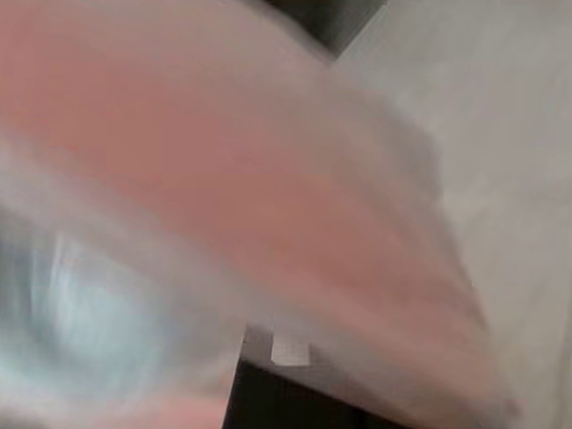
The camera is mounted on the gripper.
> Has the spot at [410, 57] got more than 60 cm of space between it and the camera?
no
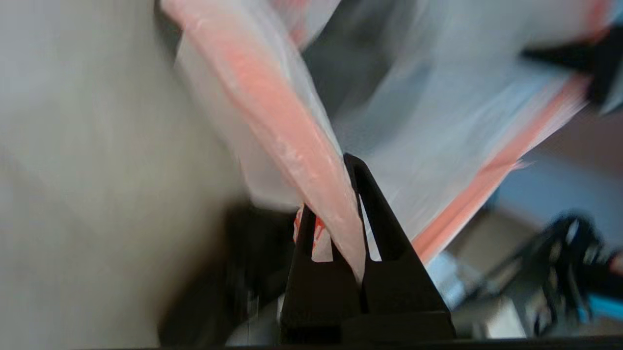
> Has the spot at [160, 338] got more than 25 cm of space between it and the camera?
yes
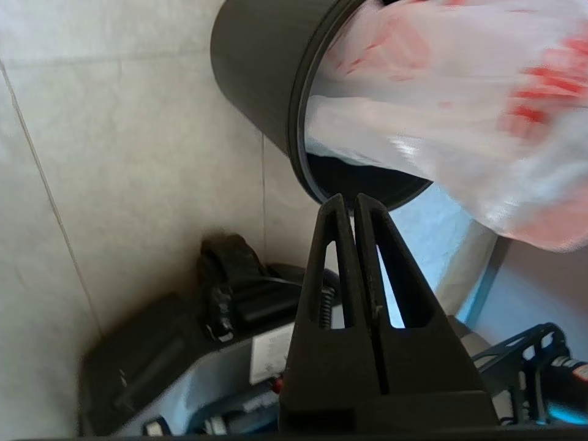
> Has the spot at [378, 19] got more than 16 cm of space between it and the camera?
yes
